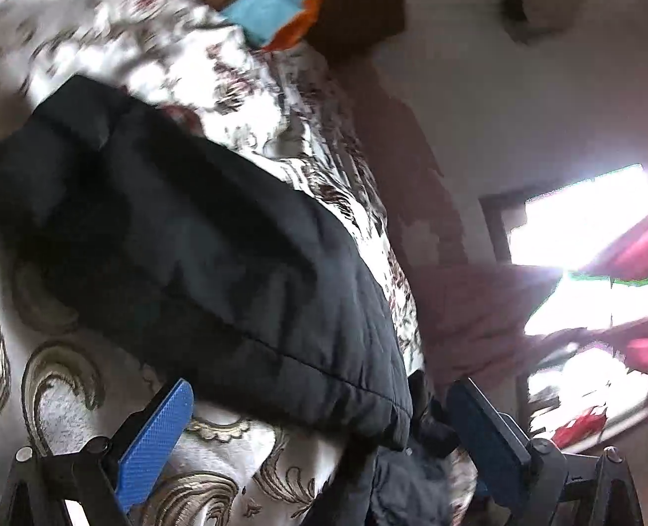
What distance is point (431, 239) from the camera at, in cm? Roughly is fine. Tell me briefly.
Looks like 132 centimetres.
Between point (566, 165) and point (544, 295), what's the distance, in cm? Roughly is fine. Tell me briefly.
Somewhere around 67 centimetres.
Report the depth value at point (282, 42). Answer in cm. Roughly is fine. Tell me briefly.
I'd estimate 62 centimetres.
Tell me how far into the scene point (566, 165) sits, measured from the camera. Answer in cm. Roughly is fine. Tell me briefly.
Close to 111 centimetres.
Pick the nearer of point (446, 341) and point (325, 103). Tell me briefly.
Point (325, 103) is in front.
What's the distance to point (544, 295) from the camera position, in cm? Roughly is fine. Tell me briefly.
The depth is 119 centimetres.
